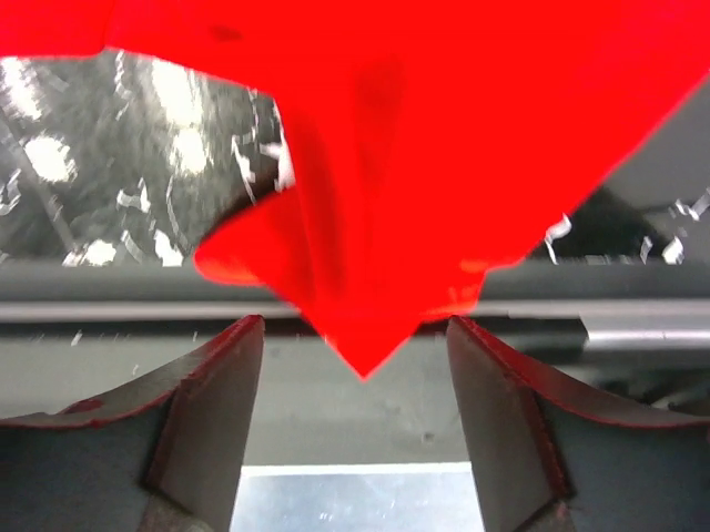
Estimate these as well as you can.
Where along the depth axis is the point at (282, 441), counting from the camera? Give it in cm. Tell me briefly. The point at (282, 441) sits 24cm from the camera.
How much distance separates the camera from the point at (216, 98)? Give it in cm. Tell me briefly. In this image, the depth of the point at (216, 98) is roughly 12cm.
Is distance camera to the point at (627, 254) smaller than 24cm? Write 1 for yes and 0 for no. 1
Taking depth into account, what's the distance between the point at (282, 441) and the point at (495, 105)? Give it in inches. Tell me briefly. The distance from the point at (282, 441) to the point at (495, 105) is 8in.
